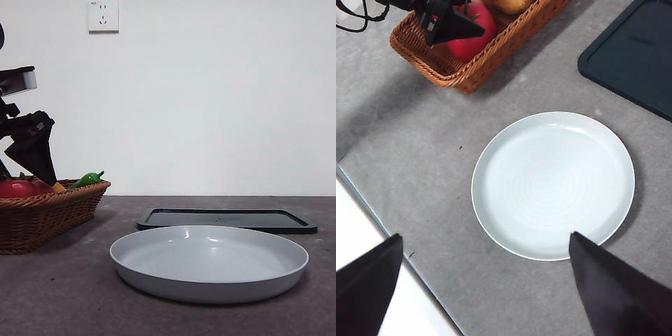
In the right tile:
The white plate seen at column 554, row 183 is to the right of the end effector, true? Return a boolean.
true
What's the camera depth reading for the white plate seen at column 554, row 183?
0.377 meters
